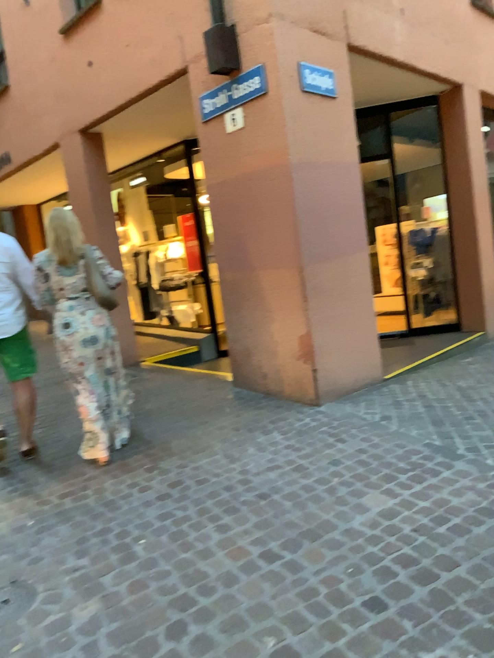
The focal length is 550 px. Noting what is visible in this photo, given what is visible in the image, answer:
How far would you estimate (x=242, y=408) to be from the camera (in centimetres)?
426

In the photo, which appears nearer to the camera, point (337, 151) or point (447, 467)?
point (447, 467)

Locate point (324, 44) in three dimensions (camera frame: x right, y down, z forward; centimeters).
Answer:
(65, -230, 455)

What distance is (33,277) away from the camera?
3.58m

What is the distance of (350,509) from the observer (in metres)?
2.57

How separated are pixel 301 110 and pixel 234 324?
178 centimetres

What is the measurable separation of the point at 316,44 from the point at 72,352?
10.3 feet

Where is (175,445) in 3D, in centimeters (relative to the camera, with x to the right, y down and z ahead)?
(-47, 82, 365)

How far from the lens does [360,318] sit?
477 cm

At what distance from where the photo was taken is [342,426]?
3.68 m

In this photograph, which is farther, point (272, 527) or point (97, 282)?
point (97, 282)

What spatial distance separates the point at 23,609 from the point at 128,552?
1.53 ft

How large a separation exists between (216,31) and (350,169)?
4.93 feet

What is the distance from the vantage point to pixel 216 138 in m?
4.37

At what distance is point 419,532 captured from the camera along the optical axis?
91.0 inches

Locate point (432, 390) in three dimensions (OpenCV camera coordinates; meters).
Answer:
(1.47, 0.54, 4.32)

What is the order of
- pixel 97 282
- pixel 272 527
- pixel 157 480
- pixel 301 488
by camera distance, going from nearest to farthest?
1. pixel 272 527
2. pixel 301 488
3. pixel 157 480
4. pixel 97 282

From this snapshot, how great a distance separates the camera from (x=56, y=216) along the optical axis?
353 centimetres

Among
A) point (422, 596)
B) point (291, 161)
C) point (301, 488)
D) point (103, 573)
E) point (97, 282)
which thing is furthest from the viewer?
point (291, 161)

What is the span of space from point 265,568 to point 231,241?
280 cm

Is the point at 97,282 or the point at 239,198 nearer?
the point at 97,282

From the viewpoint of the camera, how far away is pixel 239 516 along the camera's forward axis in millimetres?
2621

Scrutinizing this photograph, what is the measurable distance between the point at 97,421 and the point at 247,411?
118cm
